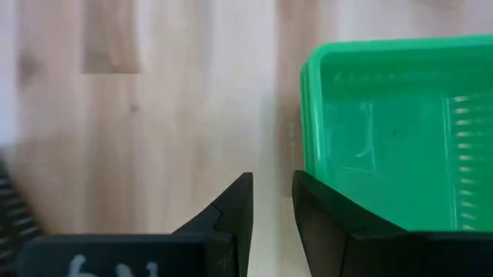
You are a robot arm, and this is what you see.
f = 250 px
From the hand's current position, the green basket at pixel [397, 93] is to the right.
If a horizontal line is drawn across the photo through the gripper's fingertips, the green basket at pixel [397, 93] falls above it.
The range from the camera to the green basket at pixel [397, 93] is 0.162m.
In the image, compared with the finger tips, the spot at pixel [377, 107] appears higher.
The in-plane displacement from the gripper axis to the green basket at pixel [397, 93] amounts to 0.088m right and 0.027m up.
